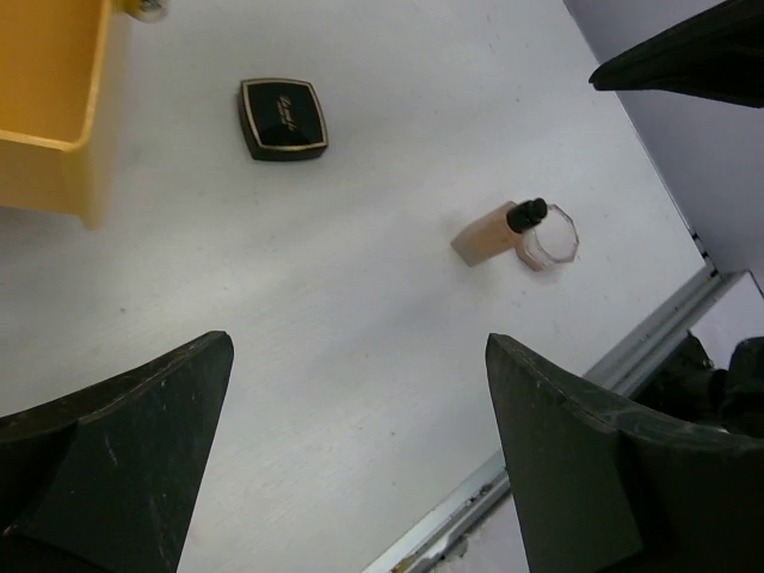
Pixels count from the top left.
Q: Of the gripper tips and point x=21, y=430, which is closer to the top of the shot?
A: The gripper tips
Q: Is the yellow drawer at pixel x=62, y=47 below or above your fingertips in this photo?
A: Above
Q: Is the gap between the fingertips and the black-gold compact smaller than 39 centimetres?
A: Yes
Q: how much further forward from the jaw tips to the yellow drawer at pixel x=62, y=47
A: 26.4 centimetres
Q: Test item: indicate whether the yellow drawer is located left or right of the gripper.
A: Left
